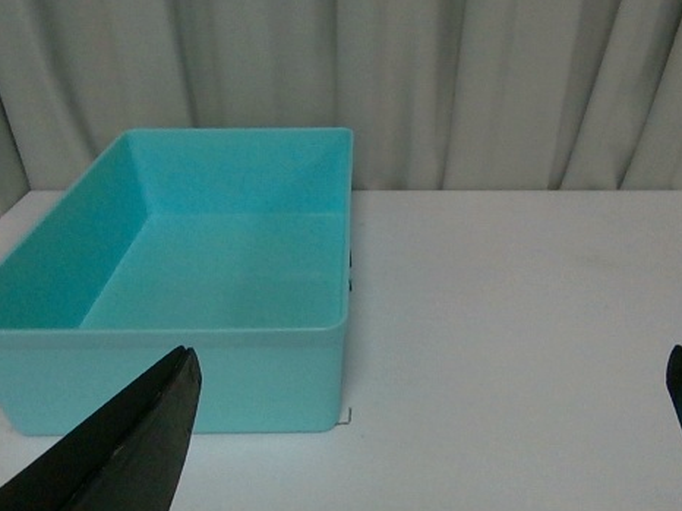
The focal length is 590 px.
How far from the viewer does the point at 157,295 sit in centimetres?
53.4

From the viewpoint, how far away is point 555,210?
2.234ft

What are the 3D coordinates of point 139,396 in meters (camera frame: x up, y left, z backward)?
(-0.020, 0.029, -0.087)

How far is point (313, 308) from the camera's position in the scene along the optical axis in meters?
0.513

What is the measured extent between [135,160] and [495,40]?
389mm

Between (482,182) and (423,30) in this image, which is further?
(482,182)

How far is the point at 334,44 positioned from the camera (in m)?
0.584

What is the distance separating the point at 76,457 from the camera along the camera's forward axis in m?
0.075

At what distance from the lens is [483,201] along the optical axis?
0.697m

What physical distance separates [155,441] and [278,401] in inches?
12.16

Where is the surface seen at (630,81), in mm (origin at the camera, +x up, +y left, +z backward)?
(186, -309, -597)

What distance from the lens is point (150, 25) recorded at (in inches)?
22.18

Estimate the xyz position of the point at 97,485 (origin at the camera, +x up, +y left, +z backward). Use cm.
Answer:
(-2.7, 2.9, -7.2)

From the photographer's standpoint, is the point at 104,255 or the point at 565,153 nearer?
the point at 104,255

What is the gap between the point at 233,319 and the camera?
504 millimetres

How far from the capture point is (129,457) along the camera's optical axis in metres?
0.079

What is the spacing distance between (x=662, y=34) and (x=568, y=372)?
37.6 centimetres

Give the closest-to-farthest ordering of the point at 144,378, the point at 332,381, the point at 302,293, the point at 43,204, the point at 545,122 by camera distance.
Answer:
1. the point at 144,378
2. the point at 332,381
3. the point at 302,293
4. the point at 545,122
5. the point at 43,204

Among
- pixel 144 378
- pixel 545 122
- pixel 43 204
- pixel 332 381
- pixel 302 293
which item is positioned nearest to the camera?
pixel 144 378

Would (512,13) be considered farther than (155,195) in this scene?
No

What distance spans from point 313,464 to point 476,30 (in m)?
0.429

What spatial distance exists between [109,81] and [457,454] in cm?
49.9

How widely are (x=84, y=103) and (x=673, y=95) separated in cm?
63.1
